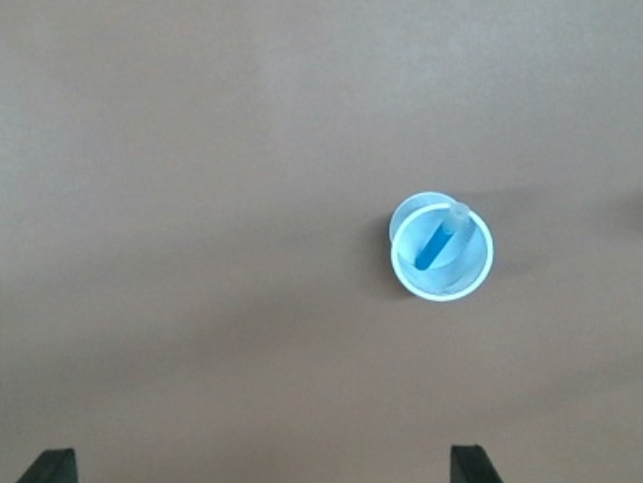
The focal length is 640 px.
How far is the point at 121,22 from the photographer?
0.641m

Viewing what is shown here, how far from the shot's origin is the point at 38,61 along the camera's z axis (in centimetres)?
65.4

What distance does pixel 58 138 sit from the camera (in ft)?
2.191

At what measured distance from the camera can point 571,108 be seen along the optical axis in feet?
2.070

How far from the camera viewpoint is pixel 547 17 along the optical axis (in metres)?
0.616

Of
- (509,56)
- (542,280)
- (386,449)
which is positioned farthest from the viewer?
(386,449)

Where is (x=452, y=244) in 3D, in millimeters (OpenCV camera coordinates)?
(134, 3, 653)

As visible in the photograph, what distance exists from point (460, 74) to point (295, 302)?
0.291 m

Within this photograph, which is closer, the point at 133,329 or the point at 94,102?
the point at 94,102

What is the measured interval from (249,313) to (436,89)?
0.307 m

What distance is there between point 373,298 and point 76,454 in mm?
395

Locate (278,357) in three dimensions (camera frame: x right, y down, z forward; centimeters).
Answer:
(-4.7, 12.7, 69.9)

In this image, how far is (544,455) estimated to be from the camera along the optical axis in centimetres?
70.2

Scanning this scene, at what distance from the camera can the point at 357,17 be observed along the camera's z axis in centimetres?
62.7

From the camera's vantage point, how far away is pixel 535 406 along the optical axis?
692 mm

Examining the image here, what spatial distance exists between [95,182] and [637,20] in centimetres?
57.3

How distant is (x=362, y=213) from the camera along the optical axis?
0.664 m

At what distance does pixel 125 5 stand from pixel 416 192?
35.6 cm

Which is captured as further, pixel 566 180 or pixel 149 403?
pixel 149 403

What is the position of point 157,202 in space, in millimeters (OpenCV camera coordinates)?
(-175, -42, 674)

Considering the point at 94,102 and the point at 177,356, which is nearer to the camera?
the point at 94,102

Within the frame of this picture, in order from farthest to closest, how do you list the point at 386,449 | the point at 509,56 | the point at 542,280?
the point at 386,449, the point at 542,280, the point at 509,56

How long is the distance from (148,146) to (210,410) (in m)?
0.301
